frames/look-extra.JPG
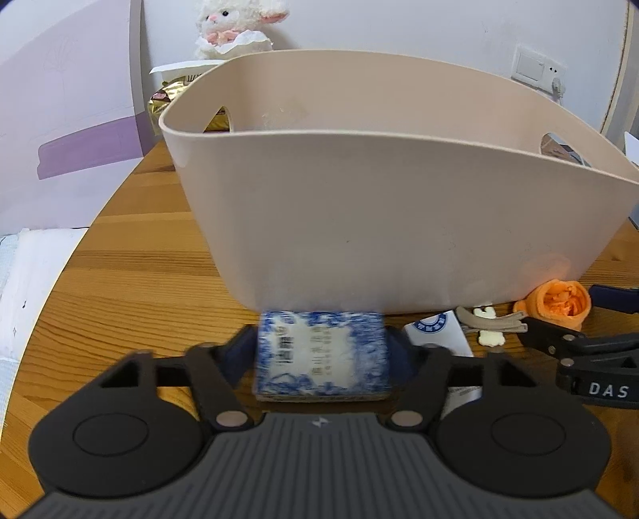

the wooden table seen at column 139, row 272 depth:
0.199 m.
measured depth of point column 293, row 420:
0.060 m.
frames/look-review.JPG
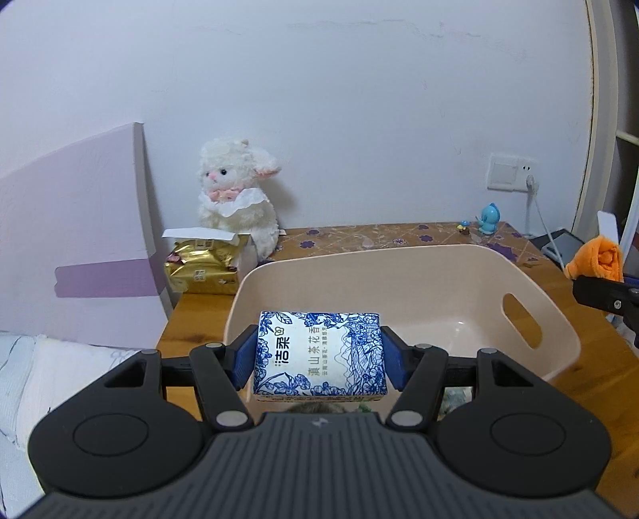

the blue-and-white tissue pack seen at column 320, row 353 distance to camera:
0.133 m.
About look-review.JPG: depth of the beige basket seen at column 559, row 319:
0.210 m.
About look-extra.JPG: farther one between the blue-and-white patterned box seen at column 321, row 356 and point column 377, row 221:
The blue-and-white patterned box seen at column 321, row 356.
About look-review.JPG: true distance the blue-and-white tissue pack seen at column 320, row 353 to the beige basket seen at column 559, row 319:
0.238 m.
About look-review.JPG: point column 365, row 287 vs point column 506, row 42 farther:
Point column 506, row 42.
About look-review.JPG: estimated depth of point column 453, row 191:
0.643 m.
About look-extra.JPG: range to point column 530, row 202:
0.098 m.
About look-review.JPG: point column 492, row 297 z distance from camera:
0.323 m.
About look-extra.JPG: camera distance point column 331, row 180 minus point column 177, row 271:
-0.109 m.
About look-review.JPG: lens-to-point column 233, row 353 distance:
0.107 m.
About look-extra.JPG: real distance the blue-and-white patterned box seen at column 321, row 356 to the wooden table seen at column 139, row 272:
0.157 m.
